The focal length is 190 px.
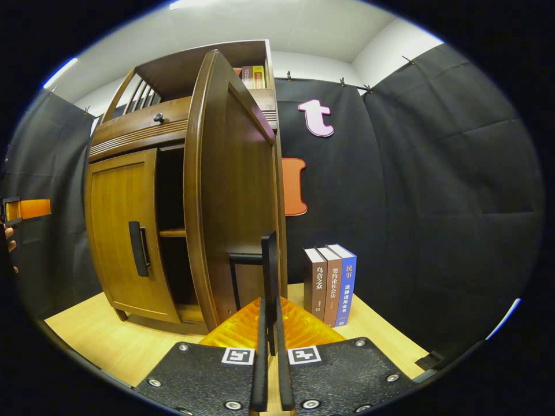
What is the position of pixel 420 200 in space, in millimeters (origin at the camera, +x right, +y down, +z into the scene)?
(673, -43, 682)

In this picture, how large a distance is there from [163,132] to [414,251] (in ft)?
3.56

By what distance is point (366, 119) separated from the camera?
948 mm

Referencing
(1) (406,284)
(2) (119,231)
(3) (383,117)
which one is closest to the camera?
(2) (119,231)

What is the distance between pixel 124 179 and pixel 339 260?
0.59 m

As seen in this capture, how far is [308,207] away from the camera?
928 mm

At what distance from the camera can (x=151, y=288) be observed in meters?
0.35

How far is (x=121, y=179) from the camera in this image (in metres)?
0.34

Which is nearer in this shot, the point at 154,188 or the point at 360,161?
the point at 154,188

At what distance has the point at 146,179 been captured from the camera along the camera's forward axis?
34.9 cm

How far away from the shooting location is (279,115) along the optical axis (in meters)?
0.94

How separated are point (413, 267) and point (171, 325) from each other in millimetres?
1055

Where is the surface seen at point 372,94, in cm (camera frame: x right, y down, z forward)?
(66.5, -88.0, 91.6)

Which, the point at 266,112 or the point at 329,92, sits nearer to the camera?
the point at 266,112

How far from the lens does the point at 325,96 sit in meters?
0.96

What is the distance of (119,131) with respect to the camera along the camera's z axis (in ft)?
1.08

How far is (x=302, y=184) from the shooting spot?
932 millimetres

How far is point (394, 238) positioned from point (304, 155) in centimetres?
69.7

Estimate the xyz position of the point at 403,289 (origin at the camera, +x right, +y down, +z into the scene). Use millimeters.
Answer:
(655, 464, 698)

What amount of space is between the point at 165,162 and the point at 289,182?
0.62 meters

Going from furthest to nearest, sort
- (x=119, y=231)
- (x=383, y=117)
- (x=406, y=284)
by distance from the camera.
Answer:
(x=383, y=117) > (x=406, y=284) > (x=119, y=231)

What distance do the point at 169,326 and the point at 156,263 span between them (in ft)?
1.05

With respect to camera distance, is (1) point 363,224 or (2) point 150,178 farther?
(1) point 363,224
